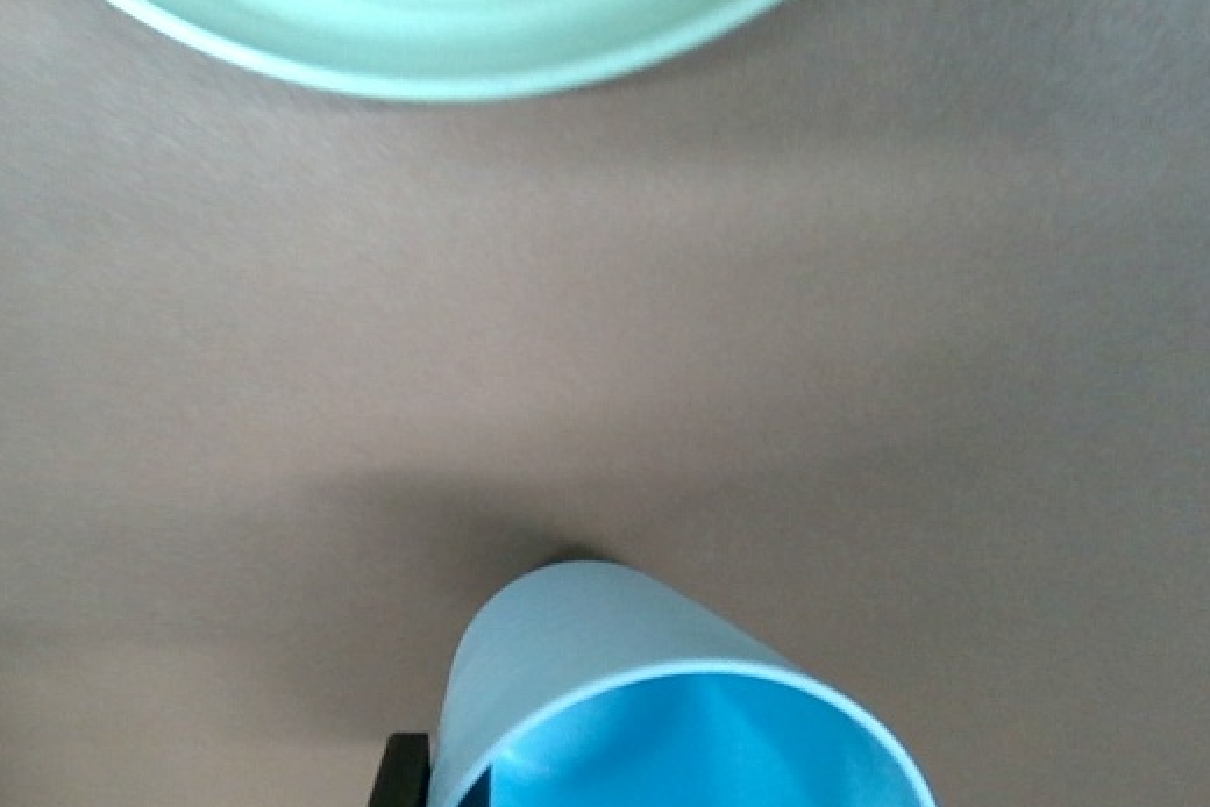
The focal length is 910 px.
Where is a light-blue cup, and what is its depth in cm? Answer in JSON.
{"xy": [638, 731], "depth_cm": 20.8}
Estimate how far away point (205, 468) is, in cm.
20.3
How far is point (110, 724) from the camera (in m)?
0.24
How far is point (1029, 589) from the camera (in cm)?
19.9
